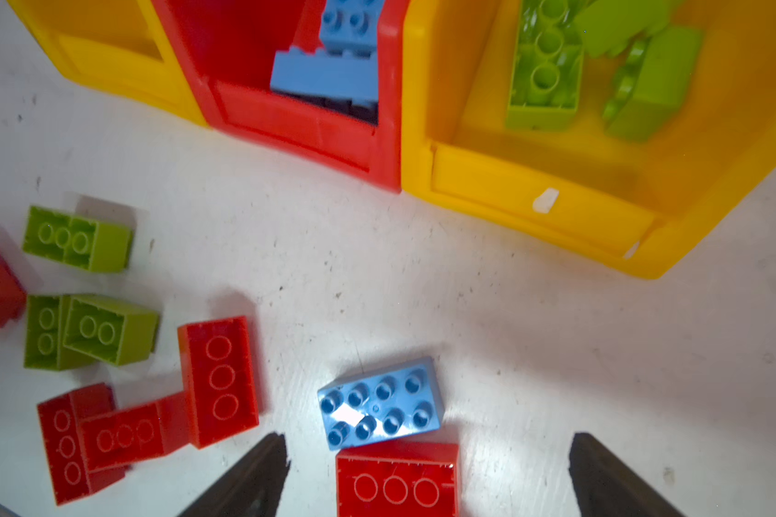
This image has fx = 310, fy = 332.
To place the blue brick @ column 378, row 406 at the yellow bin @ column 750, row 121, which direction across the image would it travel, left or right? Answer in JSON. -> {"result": "right"}
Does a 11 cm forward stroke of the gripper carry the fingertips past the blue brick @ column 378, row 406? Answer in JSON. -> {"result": true}
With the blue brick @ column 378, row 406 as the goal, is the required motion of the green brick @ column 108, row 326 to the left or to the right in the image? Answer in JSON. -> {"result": "right"}
